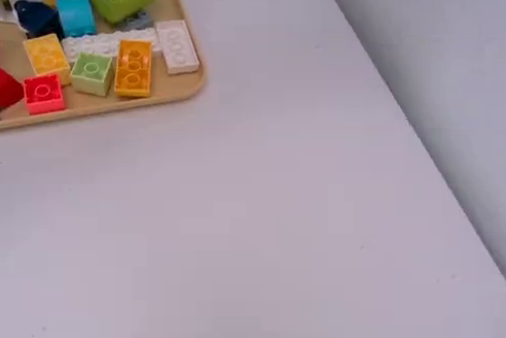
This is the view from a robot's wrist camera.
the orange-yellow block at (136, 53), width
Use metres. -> 0.031 m
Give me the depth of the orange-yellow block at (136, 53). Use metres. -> 0.393 m
